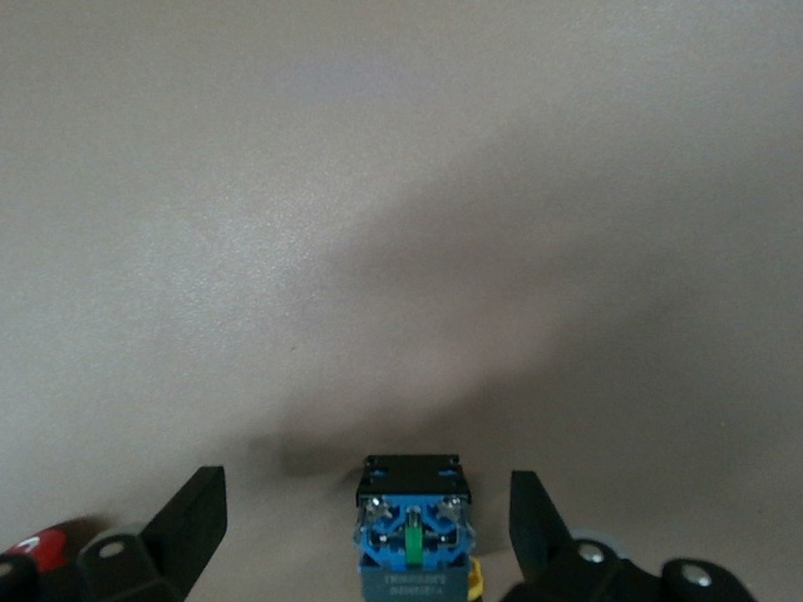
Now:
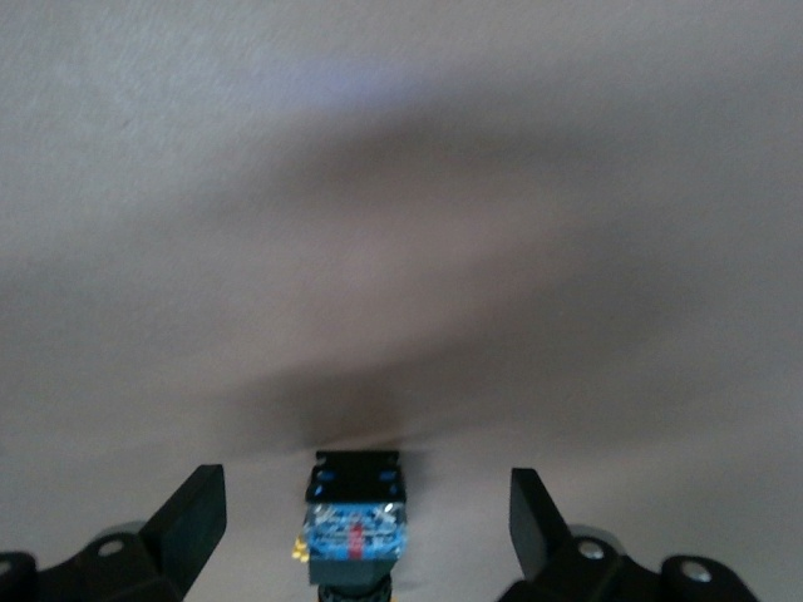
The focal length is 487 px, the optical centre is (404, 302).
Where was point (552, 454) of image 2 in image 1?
[769, 583]
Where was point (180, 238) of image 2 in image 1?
[350, 434]
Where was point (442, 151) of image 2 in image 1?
[566, 304]
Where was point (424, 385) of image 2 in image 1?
[604, 529]
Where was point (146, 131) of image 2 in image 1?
[312, 350]
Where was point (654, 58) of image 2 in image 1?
[737, 177]
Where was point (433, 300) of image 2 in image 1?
[592, 440]
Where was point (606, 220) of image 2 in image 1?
[741, 326]
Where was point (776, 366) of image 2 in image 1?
out of view
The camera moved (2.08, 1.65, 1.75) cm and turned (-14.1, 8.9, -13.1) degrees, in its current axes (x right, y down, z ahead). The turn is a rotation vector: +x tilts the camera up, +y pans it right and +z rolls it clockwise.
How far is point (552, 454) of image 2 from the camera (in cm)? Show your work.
Same point in image 1: (769, 583)
Lens distortion: small
Without the rotation = (769, 583) rotated by (14.1, -8.9, 13.1) degrees = (586, 477)
Shift in x = 586 - 552 = 34 px
Pixels from centre = 586 - 404 = 182 px
Depth = (focal length * move right - pixels from centre * move ahead) / shift = (487 * 2.08 - 182 * 1.75) / 34 = (1012.96 - 318.5) / 34 = 694.46 / 34 = 20.4 cm
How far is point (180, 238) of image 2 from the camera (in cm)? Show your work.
Same point in image 1: (350, 434)
Lens distortion: small
Without the rotation = (350, 434) rotated by (14.1, -8.9, 13.1) degrees = (259, 290)
Shift in x = 259 - 180 = 79 px
Pixels from centre = 259 - 404 = -145 px
Depth = (focal length * move right - pixels from centre * move ahead) / shift = (487 * 2.08 - (-145) * 1.75) / 79 = (1012.96 - (-253.75)) / 79 = 1266.71 / 79 = 16.0 cm
